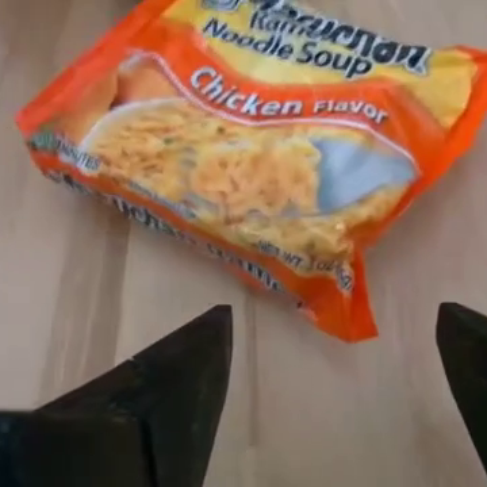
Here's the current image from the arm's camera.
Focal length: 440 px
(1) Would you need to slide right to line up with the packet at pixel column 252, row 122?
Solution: Nope.
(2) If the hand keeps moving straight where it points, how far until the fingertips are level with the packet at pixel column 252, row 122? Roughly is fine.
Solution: Close to 5 centimeters.
